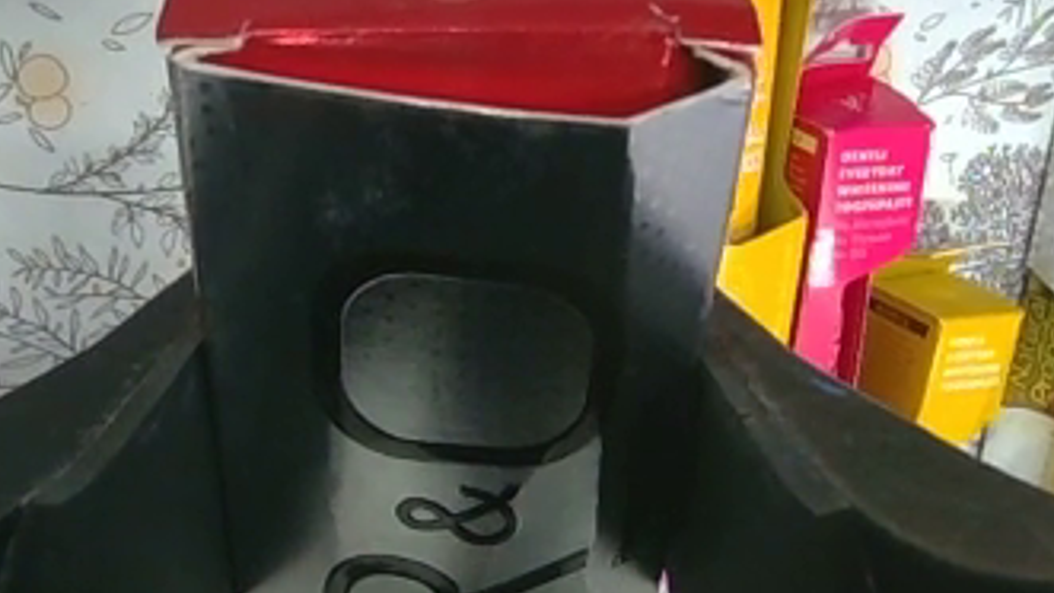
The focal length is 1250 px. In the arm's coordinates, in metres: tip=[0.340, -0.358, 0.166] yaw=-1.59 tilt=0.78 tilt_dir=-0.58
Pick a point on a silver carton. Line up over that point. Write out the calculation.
Silver carton: at (421, 537)
Spot straight below the gripper: (155, 75)
Gap right in the picture: about -0.019 m (as if seen from straight overhead; perspective puts the point's pixel right of the landing spot)
Gap up in the picture: about -0.011 m
Picture right, in the arm's axes = (cos(yaw), sin(yaw)) = (cos(-1.59), sin(-1.59)) = (-0.019, -1.000)
Picture up, in the arm's axes = (-sin(yaw), cos(yaw)) = (1.000, -0.019)
Move = gap right * picture right + gap up * picture up = -0.019 * (-0.019, -1.000) + (-0.011) * (1.000, -0.019) = (-0.011, 0.019) m
Target = tip + move = (0.340, -0.358) + (-0.011, 0.019) = (0.329, -0.339) m
Length of the move = sqrt((-0.011)^2 + 0.019^2) = 0.022 m
Already lined up (within 0.02 m)? 0.022 >= 0.02, so no
